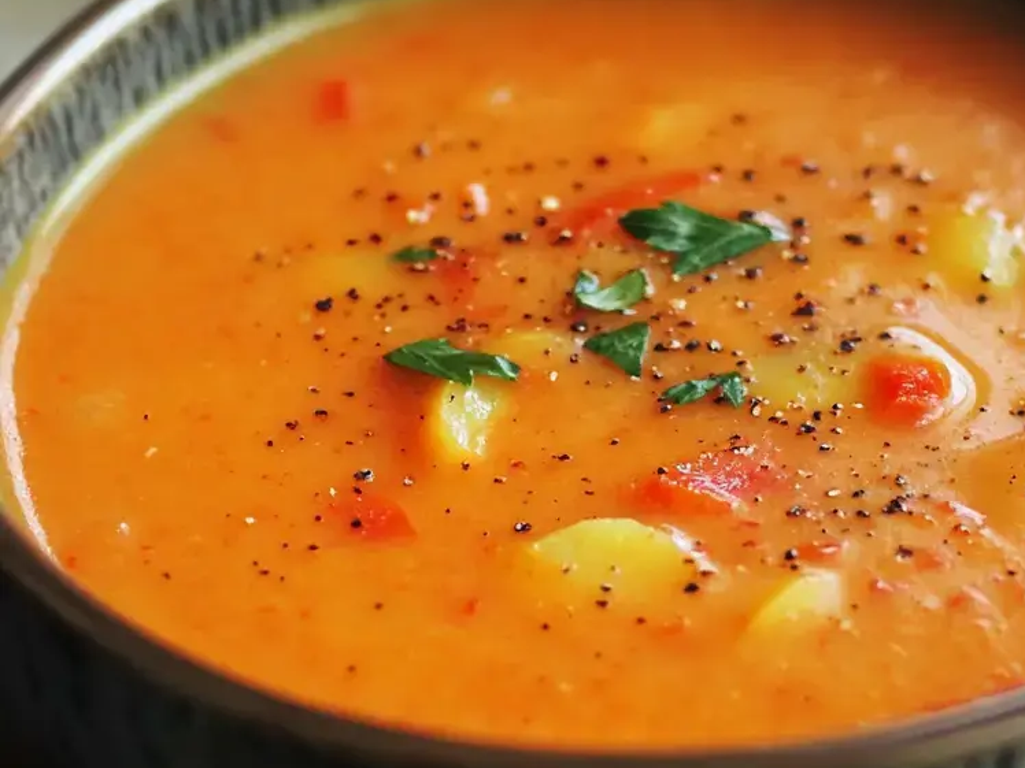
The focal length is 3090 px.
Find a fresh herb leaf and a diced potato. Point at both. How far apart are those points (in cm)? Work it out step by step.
Fresh herb leaf: at (698, 234), depth ≈ 37.7 cm
Diced potato: at (611, 563), depth ≈ 32.4 cm
Offset across the image ≈ 3.8 cm
Depth offset = 37.7 − 32.4 = 5.3 cm
Total distance = √(offset across the image² + depth offset²) = √(3.8² + 5.3²) = 6.5 cm
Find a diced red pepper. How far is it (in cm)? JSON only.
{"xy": [713, 482], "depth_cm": 33.6}
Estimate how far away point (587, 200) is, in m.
0.389
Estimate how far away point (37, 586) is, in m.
0.287
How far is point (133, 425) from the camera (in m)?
0.351
